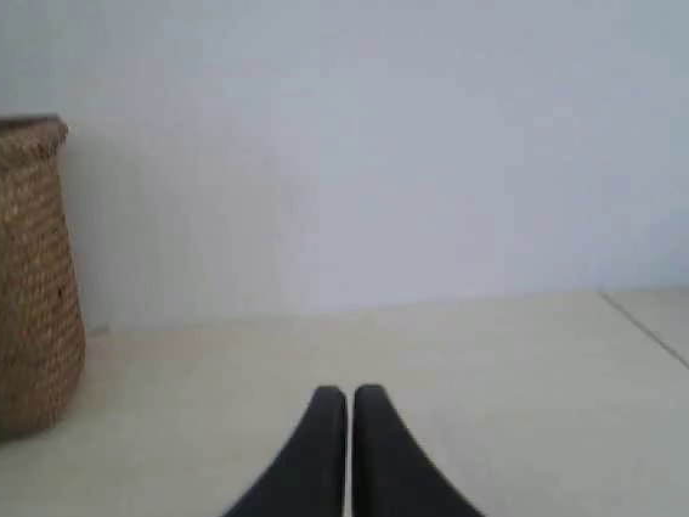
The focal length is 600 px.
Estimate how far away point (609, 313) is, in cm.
69.7
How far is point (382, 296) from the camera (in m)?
0.70
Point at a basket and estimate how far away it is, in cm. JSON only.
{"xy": [18, 281], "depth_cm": 47.9}
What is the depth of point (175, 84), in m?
0.60
